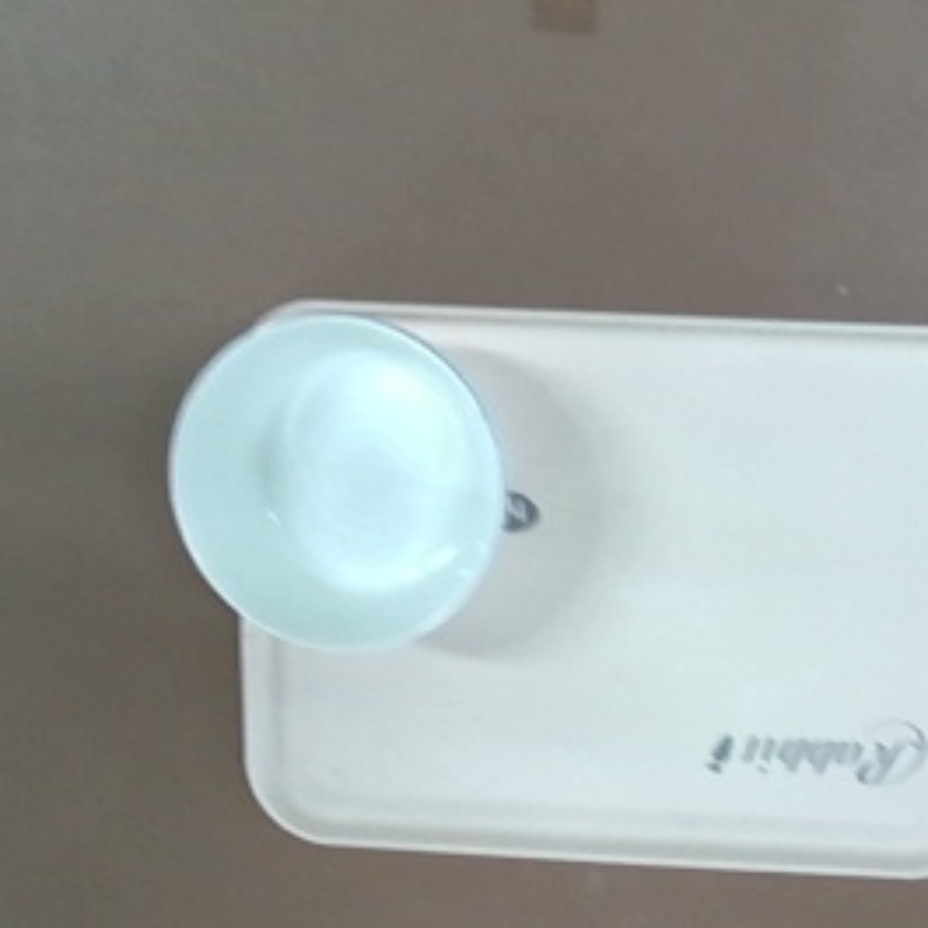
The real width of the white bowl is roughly 4.9 in.
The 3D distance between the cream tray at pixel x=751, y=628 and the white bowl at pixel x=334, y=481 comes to 6.8 in.
